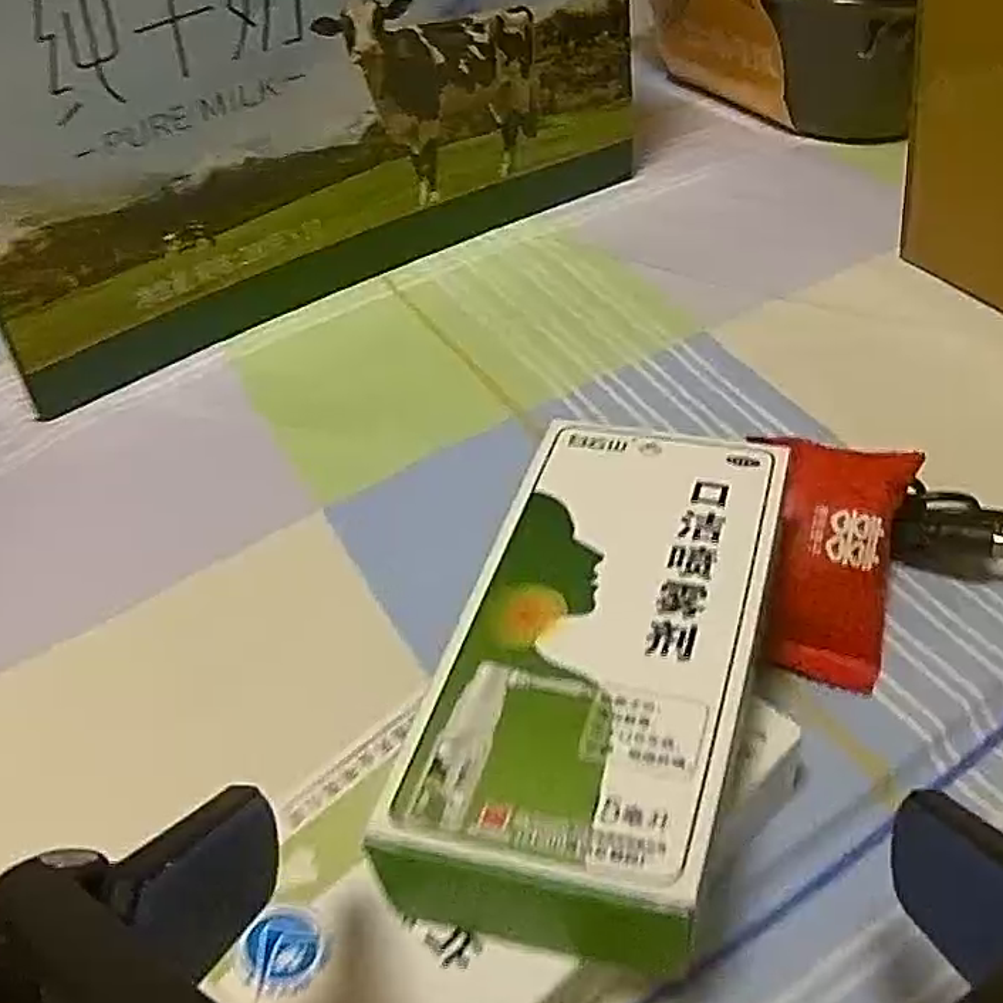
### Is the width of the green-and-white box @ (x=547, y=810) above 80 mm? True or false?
false

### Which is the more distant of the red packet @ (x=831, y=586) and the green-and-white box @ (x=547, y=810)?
the red packet

